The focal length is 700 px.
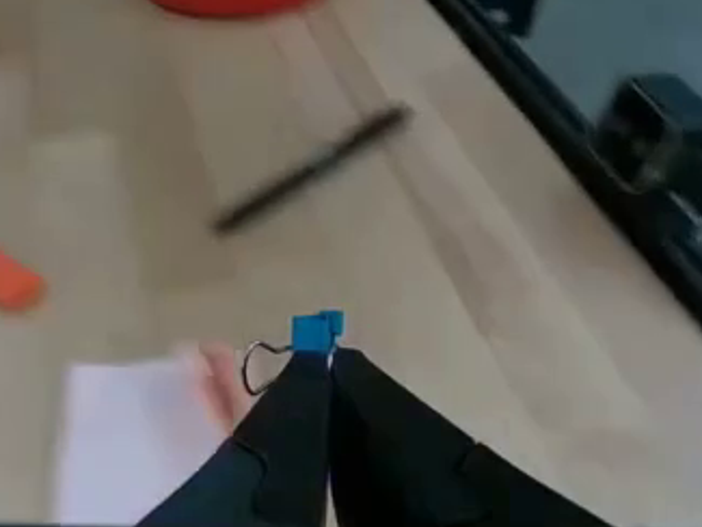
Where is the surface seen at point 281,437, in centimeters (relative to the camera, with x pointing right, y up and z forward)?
(-0.8, -1.9, 7.4)

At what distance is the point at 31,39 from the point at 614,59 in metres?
1.76

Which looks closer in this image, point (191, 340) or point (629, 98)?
point (191, 340)

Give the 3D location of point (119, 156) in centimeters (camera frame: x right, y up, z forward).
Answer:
(-12.9, 6.0, 37.5)

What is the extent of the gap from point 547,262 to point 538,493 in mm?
296

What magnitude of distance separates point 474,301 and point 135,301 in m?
0.15

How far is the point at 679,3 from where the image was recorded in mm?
2155

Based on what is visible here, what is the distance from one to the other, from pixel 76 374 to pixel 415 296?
0.15m

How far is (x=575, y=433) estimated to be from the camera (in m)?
0.29

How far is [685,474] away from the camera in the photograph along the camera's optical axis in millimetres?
285

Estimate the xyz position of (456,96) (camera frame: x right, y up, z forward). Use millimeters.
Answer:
(62, 101, 439)

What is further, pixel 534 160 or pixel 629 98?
pixel 534 160

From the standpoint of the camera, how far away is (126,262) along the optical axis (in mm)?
325

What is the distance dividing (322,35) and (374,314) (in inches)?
9.30

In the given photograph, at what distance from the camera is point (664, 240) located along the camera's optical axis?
0.36m

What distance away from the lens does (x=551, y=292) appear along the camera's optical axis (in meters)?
0.34

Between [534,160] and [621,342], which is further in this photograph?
[534,160]

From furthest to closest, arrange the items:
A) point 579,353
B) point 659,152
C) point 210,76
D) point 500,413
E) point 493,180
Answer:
point 210,76 > point 493,180 > point 659,152 > point 579,353 > point 500,413

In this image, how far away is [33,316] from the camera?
0.980ft

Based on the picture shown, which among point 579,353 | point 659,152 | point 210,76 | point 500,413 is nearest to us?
point 500,413

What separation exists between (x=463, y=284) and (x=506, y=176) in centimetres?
8.4

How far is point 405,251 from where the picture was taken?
0.35 metres

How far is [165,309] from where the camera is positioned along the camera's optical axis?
1.012 feet
